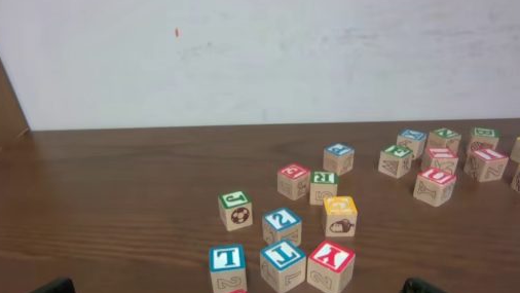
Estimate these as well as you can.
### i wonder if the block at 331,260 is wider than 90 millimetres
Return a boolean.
false

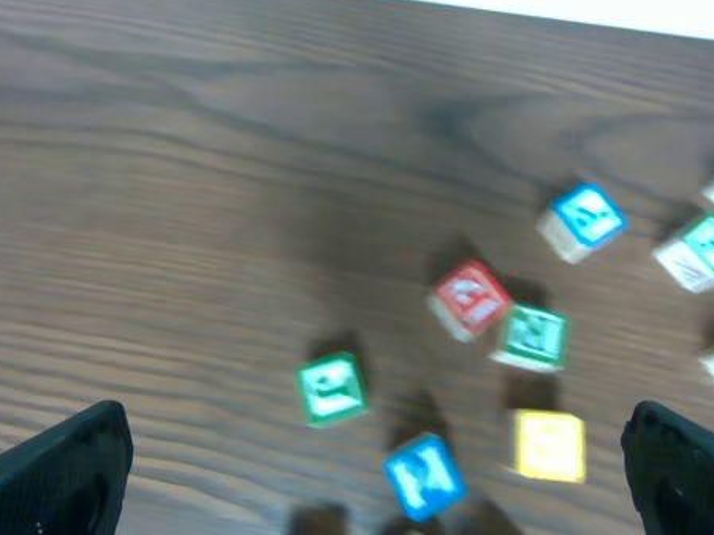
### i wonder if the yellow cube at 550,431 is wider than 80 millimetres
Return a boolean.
false

